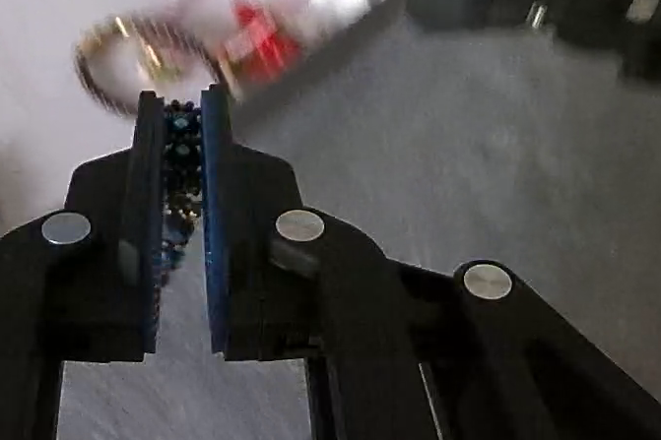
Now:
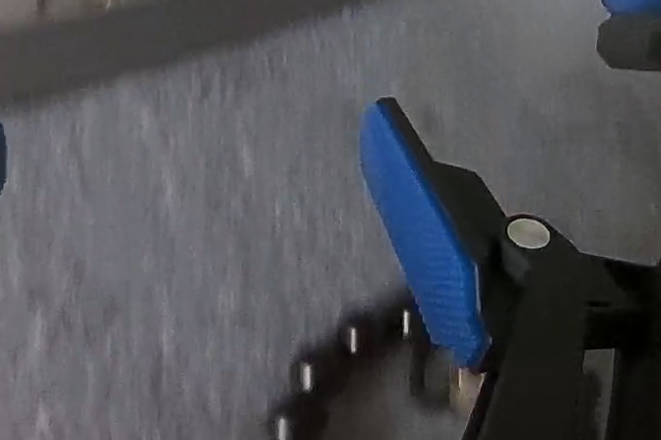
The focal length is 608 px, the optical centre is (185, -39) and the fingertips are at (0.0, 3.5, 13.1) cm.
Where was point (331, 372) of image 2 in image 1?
out of view
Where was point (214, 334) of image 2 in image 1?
out of view
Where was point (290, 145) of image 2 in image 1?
[106, 381]
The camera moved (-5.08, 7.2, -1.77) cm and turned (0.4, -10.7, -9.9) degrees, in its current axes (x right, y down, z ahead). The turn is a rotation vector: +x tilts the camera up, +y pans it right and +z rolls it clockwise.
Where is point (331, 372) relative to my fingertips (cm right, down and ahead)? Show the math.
In image 1: out of view, so can't triangulate
Depth by eye ~ 11.9 cm
Right of the camera ~ 3.5 cm
Down from the camera ~ 9.9 cm
From the fingertips = (right, down, depth) - fingertips = (3.5, 9.9, 11.9) - (0.0, 3.5, 13.1) = (3.5, 6.4, -1.2) cm
Between the fingers? no
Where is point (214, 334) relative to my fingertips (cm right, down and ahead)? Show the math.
In image 1: out of view, so can't triangulate
Depth by eye ~ 13.0 cm
Right of the camera ~ 0.7 cm
Down from the camera ~ 9.2 cm
From the fingertips = (right, down, depth) - fingertips = (0.7, 9.2, 13.0) - (0.0, 3.5, 13.1) = (0.7, 5.7, -0.1) cm
Between the fingers? no
